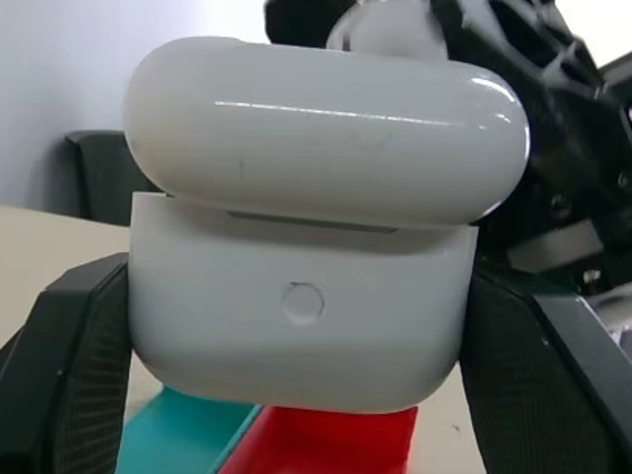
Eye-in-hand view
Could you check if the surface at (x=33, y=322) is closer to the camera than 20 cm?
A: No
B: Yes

B: Yes

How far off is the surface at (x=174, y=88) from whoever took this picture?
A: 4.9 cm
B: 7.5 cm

B: 7.5 cm

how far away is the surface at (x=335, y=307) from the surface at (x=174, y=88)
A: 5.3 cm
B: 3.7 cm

B: 3.7 cm

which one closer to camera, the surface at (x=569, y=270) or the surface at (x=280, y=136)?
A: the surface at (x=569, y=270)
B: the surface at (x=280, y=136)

B: the surface at (x=280, y=136)

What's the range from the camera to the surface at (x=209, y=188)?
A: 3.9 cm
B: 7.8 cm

B: 7.8 cm

